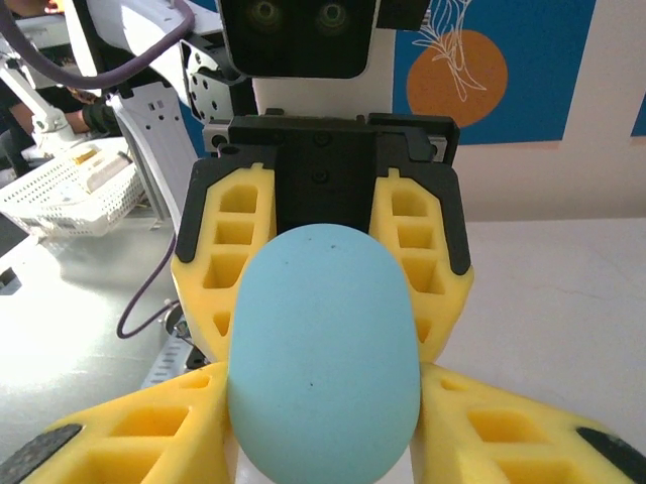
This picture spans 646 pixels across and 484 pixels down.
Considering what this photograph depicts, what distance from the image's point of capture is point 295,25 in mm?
106

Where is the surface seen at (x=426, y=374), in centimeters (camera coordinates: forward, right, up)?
(8.3, 2.2, -2.8)

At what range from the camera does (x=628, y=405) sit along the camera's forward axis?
0.42 metres

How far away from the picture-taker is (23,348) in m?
0.59

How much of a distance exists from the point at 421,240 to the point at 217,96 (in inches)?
7.19

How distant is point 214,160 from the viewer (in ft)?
0.41

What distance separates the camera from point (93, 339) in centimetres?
59.5

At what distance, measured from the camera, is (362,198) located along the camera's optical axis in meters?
0.15

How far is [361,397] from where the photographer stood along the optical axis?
0.07m

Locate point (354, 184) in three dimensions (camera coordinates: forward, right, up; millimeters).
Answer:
(145, 12, 21)

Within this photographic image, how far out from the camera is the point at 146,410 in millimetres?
70

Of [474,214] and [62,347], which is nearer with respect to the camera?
[62,347]

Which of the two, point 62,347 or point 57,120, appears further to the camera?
point 57,120

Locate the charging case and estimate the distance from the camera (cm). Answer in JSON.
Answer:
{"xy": [323, 353], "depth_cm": 7.7}

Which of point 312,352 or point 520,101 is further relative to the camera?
point 520,101

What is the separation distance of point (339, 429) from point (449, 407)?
0.066ft

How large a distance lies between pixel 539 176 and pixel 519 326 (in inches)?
13.57

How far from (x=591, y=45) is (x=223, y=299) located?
740mm
